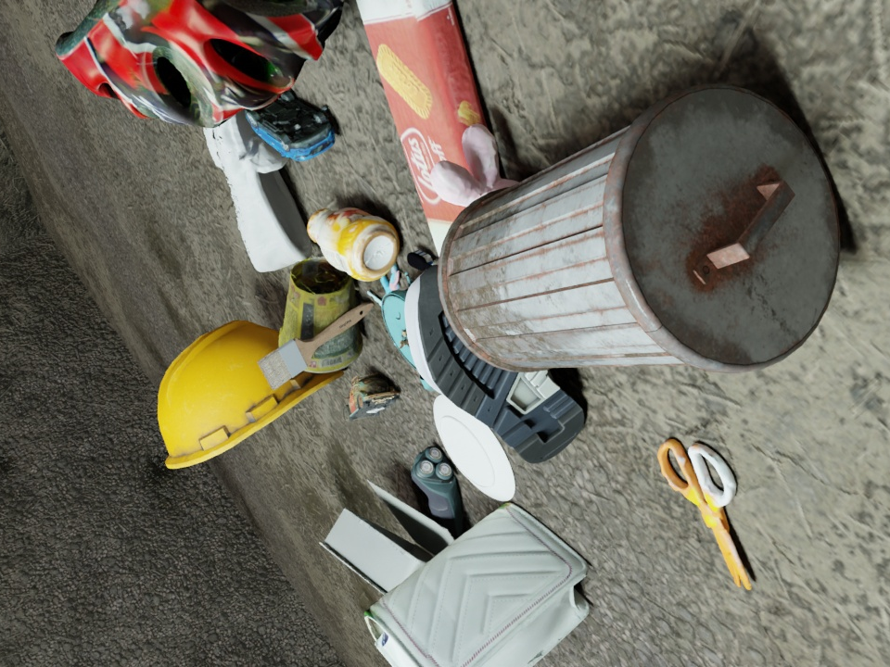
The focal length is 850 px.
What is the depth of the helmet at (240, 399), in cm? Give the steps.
Edge pixels: (170, 469), (313, 374)
True size across the line of sight ≈ 22.2 cm
Size in pixels = sqrt((313 - 170)^2 + (469 - 374)^2) = 172 px
Distance from the camera = focal length * true size / size in pixels = 850 * 22.2 / 172 = 109.7 cm
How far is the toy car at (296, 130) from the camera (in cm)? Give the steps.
Edge pixels: (264, 141), (328, 111)
True size across the line of sight ≈ 6.9 cm
Size in pixels = sqrt((328 - 264)^2 + (141 - 111)^2) = 71 px
Distance from the camera = focal length * true size / size in pixels = 850 * 6.9 / 71 = 82.6 cm
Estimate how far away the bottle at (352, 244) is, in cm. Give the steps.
Edge pixels: (308, 235), (398, 235)
True size across the line of sight ≈ 8.7 cm
Size in pixels = 398 - 308 = 90 px
Distance from the camera = focal length * true size / size in pixels = 850 * 8.7 / 90 = 82.2 cm
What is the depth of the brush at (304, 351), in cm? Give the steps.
Edge pixels: (263, 376), (373, 306)
True size across the line of sight ≈ 14.2 cm
Size in pixels = sqrt((373 - 263)^2 + (376 - 306)^2) = 130 px
Distance from the camera = focal length * true size / size in pixels = 850 * 14.2 / 130 = 92.8 cm
